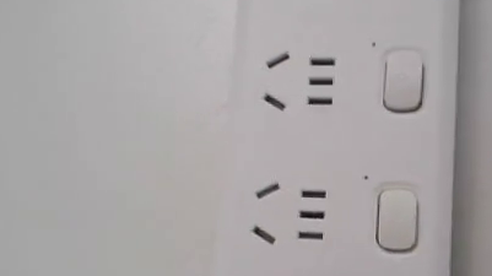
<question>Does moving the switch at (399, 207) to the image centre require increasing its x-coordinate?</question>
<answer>no</answer>
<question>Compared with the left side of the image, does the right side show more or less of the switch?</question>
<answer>more</answer>
